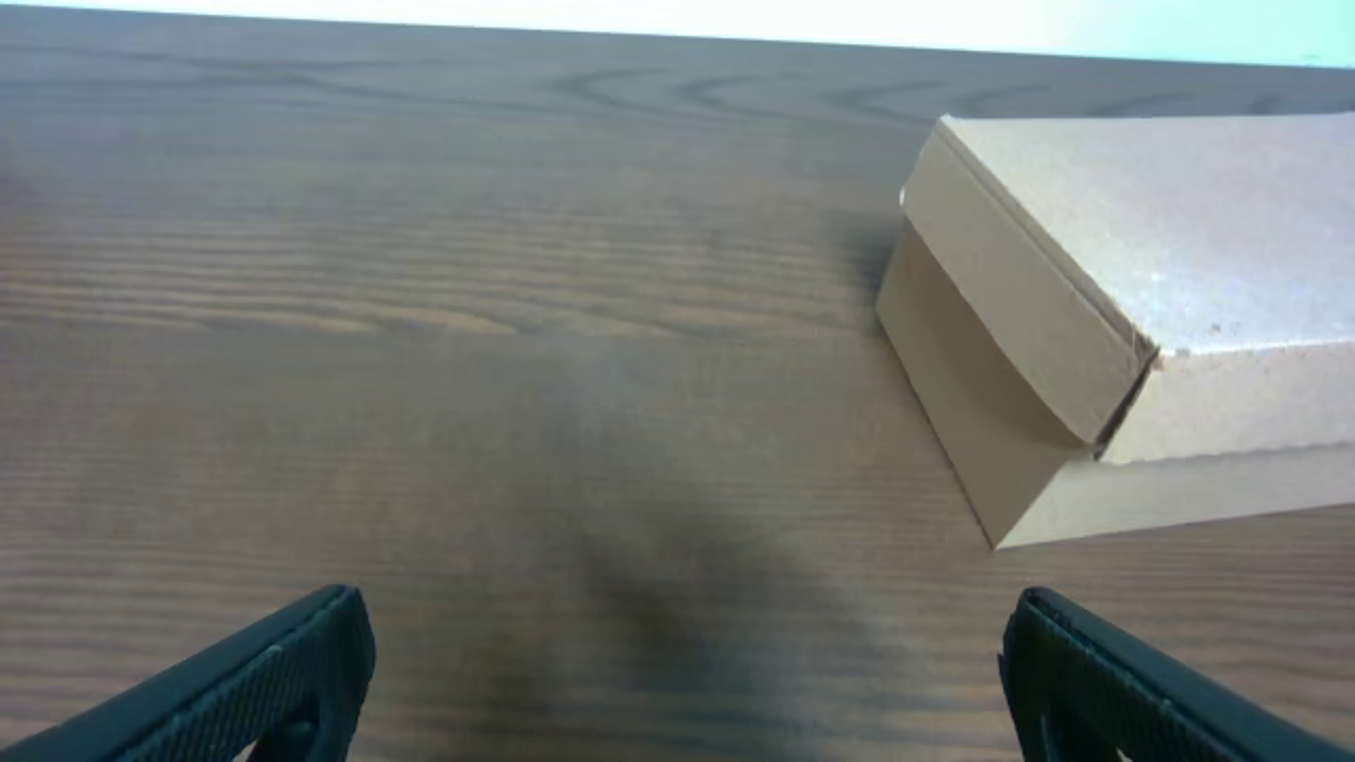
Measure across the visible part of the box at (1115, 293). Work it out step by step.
True span ≈ 15.9 cm
Edge pixels: (1115, 120), (1117, 529)
Span in pixels = √((1117 - 1115)² + (529 - 120)²) = 409 px
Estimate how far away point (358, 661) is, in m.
0.094
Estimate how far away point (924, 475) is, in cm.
27.6
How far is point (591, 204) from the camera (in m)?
0.386
